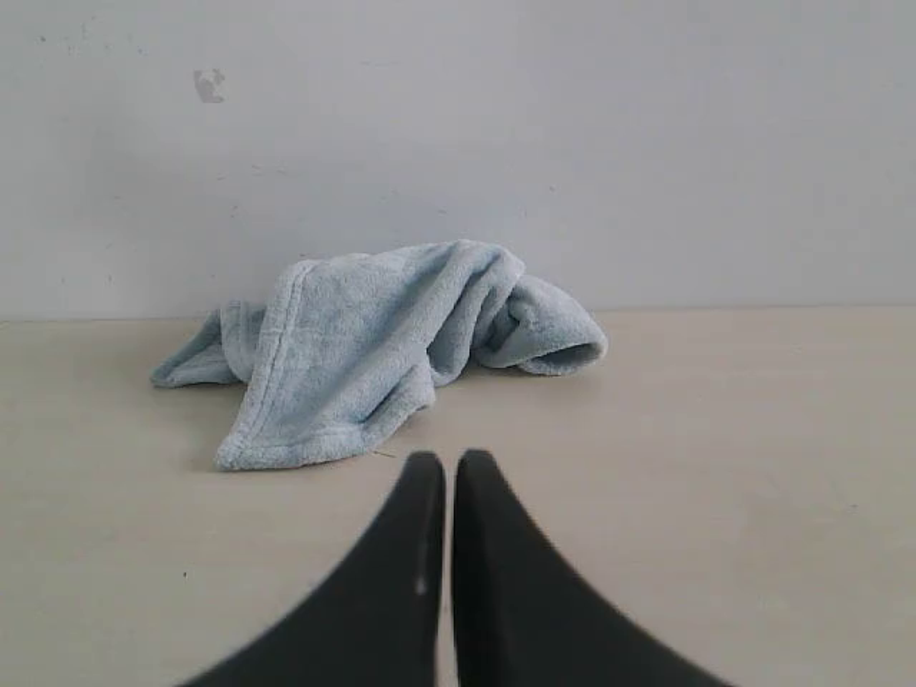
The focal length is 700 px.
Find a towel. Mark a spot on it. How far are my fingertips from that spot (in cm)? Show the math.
Where the fingertips would meet: at (452, 499), depth ~ 12.0 cm
Towel: at (358, 335), depth ~ 54.5 cm
Ahead = object depth - fingertip depth = 54.5 - 12.0 = 42.5 cm
Right of the fingertips ~ -7.4 cm
Down from the fingertips ~ -1.3 cm
Distance = sqrt(ahead**2 + right**2 + down**2) = sqrt(42.5**2 + (-7.4)**2 + (-1.3)**2) = 43.2 cm
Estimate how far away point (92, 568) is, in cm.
41.2
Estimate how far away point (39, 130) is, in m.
0.69
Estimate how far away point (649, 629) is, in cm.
34.5
